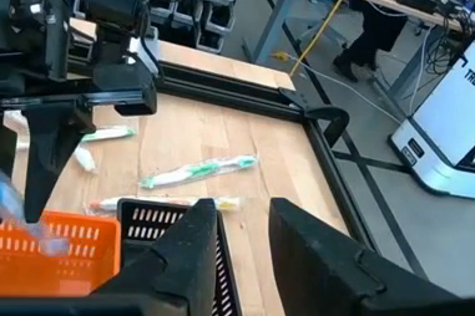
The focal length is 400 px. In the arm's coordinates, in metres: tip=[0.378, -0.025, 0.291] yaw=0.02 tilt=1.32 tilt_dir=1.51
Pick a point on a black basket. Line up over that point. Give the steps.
Black basket: at (147, 218)
Going straight down, the gripper lands: below the picture
Gap right in the picture ~ 0.004 m
Gap up in the picture ~ 0.219 m
Picture right, in the arm's axes = (cos(yaw), sin(yaw)) = (cos(0.02), sin(0.02)) = (1.000, 0.020)
Picture up, in the arm's axes = (-sin(yaw), cos(yaw)) = (-0.020, 1.000)
Move = gap right * picture right + gap up * picture up = 0.004 * (1.000, 0.020) + 0.219 * (-0.020, 1.000) = (0.000, 0.219) m
Target = tip + move = (0.378, -0.025) + (0.000, 0.219) = (0.378, 0.194) m
Length of the move = sqrt(0.000**2 + 0.219**2) = 0.219 m
Lined up before moving (within 0.02 m)? 0.219 >= 0.02, so no
